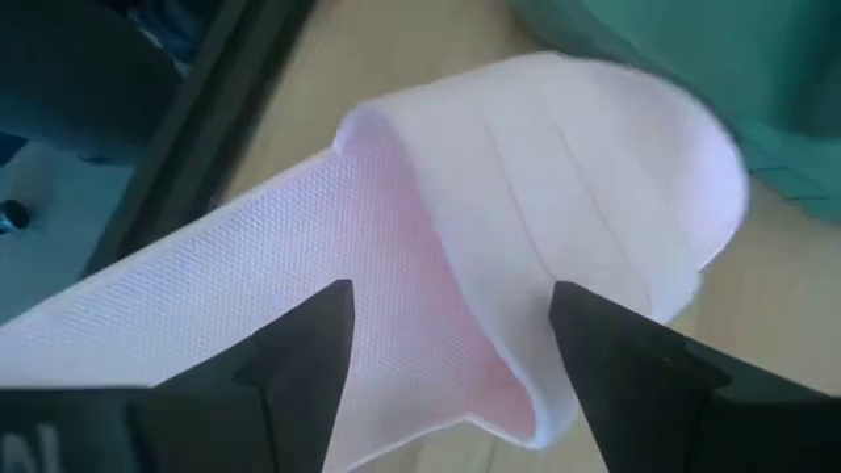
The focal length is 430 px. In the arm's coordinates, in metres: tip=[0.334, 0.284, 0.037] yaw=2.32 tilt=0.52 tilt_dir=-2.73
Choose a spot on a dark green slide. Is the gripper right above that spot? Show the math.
Dark green slide: pixel (749, 51)
Spot straight below the gripper: (433, 304)
Gap right in the picture ≈ 0.126 m
Gap up in the picture ≈ 0.099 m
Picture right, in the arm's axes = (cos(yaw), sin(yaw)) = (cos(2.32), sin(2.32)) = (-0.681, 0.732)
Picture up, in the arm's axes = (-sin(yaw), cos(yaw)) = (-0.732, -0.681)
Move = gap right * picture right + gap up * picture up = 0.126 * (-0.681, 0.732) + 0.099 * (-0.732, -0.681) = (-0.158, 0.025) m
Goal = tip + move = (0.334, 0.284) + (-0.158, 0.025) = (0.176, 0.309) m
Distance to move = sqrt((-0.158)^2 + 0.025^2) = 0.160 m
Lined up (within 0.02 m)? 0.160 >= 0.02, so no
